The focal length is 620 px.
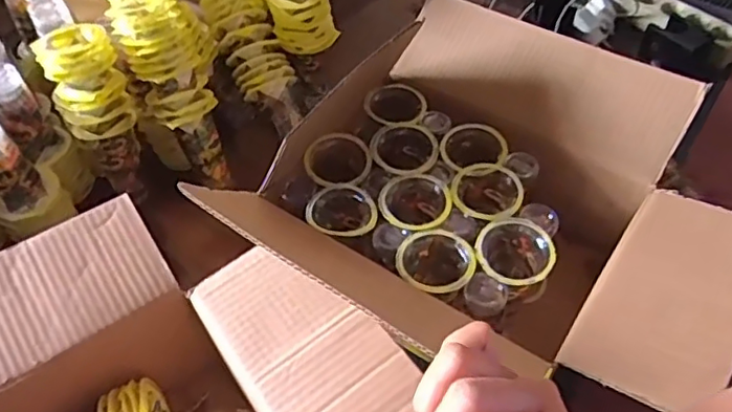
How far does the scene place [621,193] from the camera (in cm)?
66.1

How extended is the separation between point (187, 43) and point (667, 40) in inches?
27.75

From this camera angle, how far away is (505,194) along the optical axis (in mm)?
671

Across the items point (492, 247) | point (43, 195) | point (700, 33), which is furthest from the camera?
point (700, 33)

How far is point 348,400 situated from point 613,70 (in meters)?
0.452

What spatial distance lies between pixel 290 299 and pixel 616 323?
0.905 ft

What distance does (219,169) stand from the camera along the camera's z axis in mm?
772

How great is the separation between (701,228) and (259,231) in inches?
15.95

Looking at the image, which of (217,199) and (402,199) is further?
(402,199)

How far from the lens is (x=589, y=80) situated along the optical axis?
2.235ft

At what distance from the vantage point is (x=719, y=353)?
1.586ft

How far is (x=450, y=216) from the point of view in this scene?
2.045 ft

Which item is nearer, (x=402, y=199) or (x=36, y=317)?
(x=36, y=317)

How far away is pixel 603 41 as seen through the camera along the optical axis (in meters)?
1.005

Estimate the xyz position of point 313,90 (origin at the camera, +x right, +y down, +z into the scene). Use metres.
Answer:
(-0.074, -0.163, 0.871)

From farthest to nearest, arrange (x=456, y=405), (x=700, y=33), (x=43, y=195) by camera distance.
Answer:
(x=700, y=33) > (x=43, y=195) > (x=456, y=405)

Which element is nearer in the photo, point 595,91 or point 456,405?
point 456,405

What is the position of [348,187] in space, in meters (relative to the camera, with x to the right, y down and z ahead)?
(-0.019, -0.020, 0.646)

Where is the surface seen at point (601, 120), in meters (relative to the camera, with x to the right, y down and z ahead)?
(0.257, -0.094, 0.672)

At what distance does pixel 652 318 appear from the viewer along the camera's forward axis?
1.654 ft

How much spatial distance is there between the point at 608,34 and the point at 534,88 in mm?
402

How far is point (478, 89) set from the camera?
2.309ft

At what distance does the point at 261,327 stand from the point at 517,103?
37.3 cm
